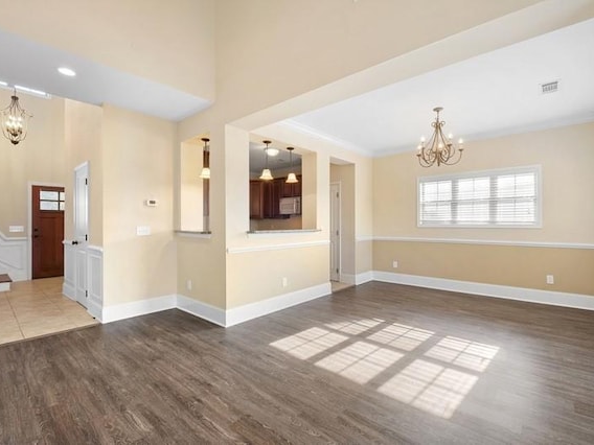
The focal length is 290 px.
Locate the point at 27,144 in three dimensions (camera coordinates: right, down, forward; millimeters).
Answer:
(-6001, -1742, 6850)

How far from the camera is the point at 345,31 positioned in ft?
7.81

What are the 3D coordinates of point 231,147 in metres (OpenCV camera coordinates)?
(-0.82, -0.95, 3.76)

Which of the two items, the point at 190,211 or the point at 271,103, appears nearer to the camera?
the point at 271,103

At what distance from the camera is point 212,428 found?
1.86 m

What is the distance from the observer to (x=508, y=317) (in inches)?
152

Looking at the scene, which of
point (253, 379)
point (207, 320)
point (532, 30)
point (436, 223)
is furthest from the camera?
point (436, 223)

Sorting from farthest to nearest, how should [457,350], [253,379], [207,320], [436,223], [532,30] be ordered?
[436,223] → [207,320] → [457,350] → [253,379] → [532,30]

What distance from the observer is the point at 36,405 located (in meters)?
2.15

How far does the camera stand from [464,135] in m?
5.20

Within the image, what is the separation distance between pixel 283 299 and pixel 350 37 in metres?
3.42

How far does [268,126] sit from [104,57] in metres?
2.02

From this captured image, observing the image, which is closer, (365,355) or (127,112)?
(365,355)

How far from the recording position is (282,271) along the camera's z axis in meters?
4.43

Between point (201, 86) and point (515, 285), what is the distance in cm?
569

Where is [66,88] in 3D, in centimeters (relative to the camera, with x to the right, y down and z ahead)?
(-258, -151, 341)

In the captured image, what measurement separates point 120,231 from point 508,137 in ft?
20.3

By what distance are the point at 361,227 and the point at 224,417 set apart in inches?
188

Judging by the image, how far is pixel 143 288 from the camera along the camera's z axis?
4.22 meters

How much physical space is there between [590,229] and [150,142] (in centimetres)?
655

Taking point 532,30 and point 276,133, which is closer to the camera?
point 532,30

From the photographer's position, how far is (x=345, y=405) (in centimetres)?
204

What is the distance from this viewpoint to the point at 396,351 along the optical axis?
9.44 feet
